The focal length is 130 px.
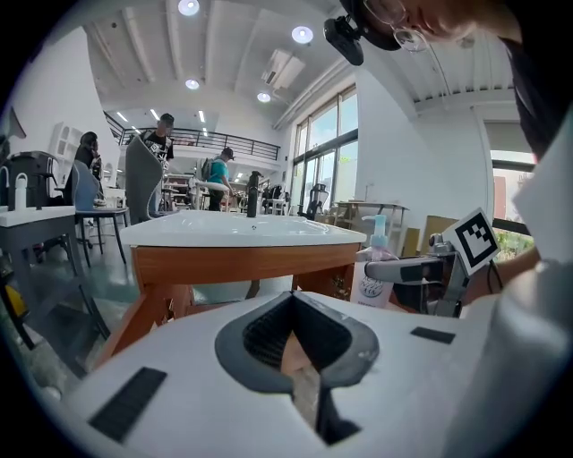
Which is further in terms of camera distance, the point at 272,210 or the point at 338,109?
the point at 272,210

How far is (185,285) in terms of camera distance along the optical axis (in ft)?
1.404

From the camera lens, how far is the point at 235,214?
0.576m

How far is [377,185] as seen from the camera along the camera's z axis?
2.200 metres

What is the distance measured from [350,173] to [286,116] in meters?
4.094

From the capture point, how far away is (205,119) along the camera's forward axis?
15.056 feet

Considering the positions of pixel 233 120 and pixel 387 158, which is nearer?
pixel 387 158

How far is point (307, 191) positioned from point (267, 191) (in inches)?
69.53

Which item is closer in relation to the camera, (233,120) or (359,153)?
(359,153)

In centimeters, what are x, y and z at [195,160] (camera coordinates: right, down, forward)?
(-394.5, -279.9, 474.1)

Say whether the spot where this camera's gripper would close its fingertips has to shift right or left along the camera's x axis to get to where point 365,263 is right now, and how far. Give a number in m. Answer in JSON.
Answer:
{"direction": "right", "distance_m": 0.114}

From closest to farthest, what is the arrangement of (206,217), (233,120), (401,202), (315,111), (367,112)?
(206,217)
(401,202)
(367,112)
(315,111)
(233,120)

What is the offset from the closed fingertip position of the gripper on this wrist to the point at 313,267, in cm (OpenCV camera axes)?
(5.6, 5.2, 22.8)

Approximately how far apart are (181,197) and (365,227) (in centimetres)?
666.3

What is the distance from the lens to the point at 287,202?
548.1 cm

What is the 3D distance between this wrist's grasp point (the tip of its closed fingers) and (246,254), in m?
0.170

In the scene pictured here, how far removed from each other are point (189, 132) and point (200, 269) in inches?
287.49

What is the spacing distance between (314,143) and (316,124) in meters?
0.791

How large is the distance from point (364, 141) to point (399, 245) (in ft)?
7.087

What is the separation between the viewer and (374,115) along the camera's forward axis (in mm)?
2034

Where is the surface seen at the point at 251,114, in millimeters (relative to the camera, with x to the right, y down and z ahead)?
(-1731, -5171, 5042)

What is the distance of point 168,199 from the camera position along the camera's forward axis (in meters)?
3.341

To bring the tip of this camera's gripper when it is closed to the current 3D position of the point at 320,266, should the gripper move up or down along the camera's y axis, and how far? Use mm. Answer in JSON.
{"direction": "down", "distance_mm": 53}

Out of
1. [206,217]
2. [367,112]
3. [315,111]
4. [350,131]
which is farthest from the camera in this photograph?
[315,111]

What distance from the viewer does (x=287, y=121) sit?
513.5 centimetres

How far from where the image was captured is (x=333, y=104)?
3.428 m

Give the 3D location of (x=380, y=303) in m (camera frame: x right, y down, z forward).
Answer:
(0.139, 0.118, 0.167)
